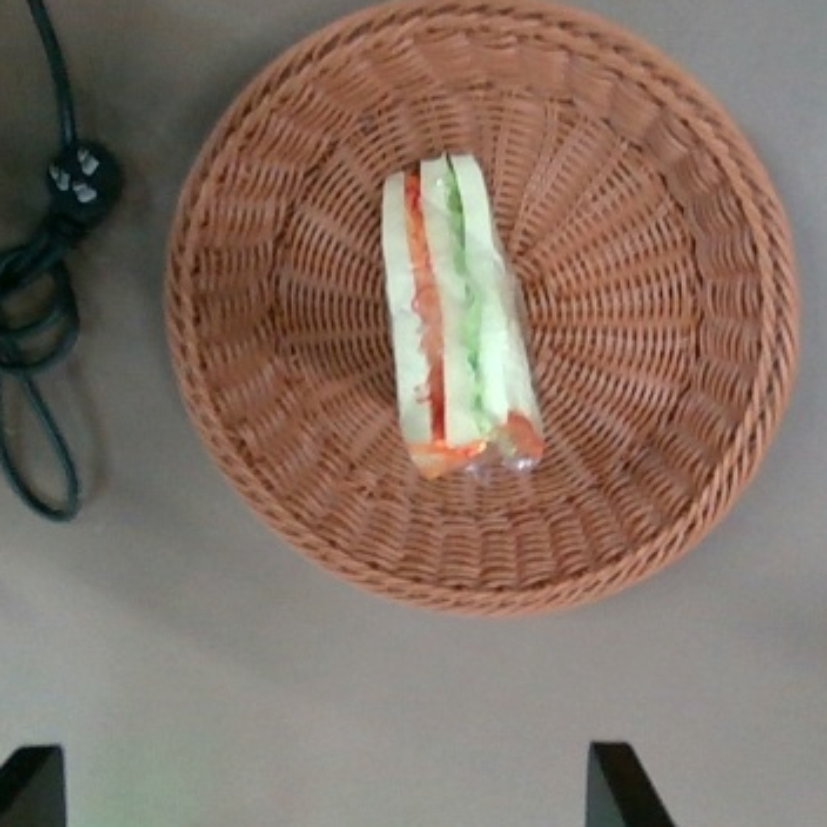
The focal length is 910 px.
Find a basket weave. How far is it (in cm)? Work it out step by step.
Pixel: (644, 229)
Endpoints: (198, 161), (767, 446)
Size in the image = sqrt((767 - 198)^2 + (446 - 161)^2) = 636 px
Real size: about 29.1 cm
Distance from the camera = focal length * real size / size in the image = 910 * 29.1 / 636 = 41.6 cm
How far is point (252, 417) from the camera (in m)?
0.473
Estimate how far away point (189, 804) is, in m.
0.609
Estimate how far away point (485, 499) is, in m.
0.485
